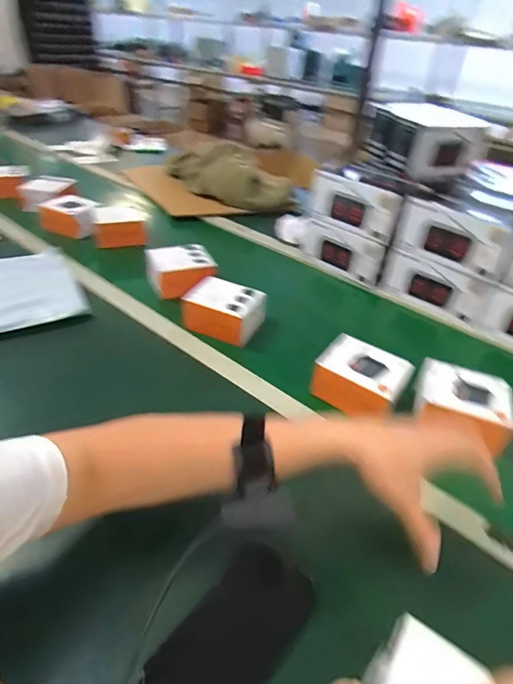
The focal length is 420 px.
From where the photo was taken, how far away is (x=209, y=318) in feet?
2.39

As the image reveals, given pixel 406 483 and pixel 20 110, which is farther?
pixel 20 110

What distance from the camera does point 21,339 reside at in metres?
0.68

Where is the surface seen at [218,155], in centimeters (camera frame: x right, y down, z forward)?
(-10.5, -51.9, 116.5)

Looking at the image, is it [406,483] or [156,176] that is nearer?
[406,483]

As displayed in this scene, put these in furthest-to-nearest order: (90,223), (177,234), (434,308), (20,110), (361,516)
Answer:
(20,110) > (177,234) > (90,223) > (434,308) > (361,516)

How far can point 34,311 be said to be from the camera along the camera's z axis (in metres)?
0.70

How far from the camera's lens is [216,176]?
119.6cm

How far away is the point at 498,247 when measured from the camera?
0.73 m

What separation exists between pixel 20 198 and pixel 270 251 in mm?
661

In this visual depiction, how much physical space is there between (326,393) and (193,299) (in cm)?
27.8

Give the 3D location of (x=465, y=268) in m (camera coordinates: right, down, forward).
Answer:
(0.383, -0.135, 0.766)

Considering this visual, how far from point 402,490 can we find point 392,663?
0.14 m

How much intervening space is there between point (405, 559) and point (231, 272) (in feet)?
2.64

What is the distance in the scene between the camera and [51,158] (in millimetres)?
1495

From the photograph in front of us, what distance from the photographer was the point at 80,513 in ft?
1.26

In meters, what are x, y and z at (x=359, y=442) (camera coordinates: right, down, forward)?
(0.096, 0.094, 0.389)

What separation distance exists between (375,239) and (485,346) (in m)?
0.31

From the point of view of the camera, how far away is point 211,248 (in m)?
1.07

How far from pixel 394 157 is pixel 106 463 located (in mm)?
851

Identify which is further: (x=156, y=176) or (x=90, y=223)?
(x=156, y=176)

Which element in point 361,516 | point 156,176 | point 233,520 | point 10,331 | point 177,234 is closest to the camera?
point 233,520

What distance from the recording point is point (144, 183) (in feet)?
4.48
